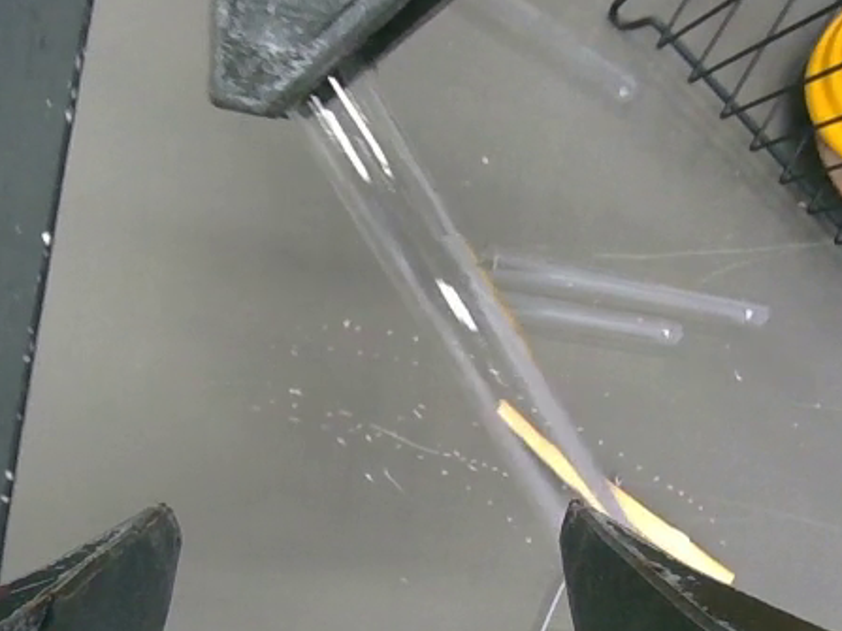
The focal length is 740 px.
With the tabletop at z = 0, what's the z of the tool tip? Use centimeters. 20.4 cm
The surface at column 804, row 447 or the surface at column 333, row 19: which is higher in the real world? The surface at column 333, row 19
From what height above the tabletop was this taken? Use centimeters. 34.5 cm
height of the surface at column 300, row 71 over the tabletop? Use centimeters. 21.4 cm
